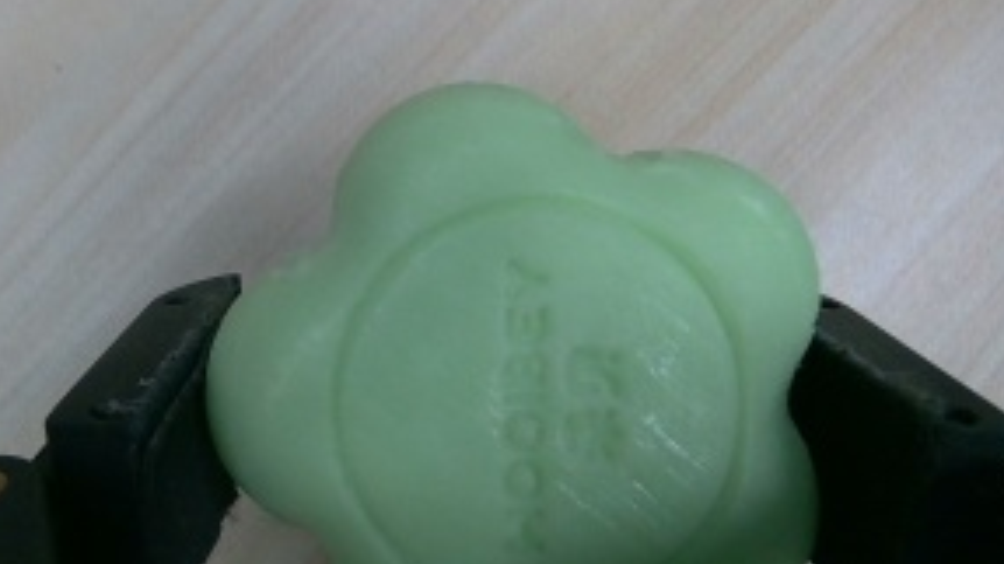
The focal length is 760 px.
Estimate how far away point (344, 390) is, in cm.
7.2
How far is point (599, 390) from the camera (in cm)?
7.1
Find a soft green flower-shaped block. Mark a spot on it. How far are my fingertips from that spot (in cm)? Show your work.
Where the fingertips would meet: at (488, 331), depth ≈ 11.4 cm
Soft green flower-shaped block: at (498, 380), depth ≈ 7.1 cm
Ahead = object depth - fingertip depth = 7.1 - 11.4 = -4.3 cm
Right of the fingertips ≈ -0.3 cm
Down from the fingertips ≈ 0.2 cm
Total distance = √(ahead² + right² + down²) = √((-4.3)² + (-0.3)² + 0.2²) = 4.3 cm
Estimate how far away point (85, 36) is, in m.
0.135
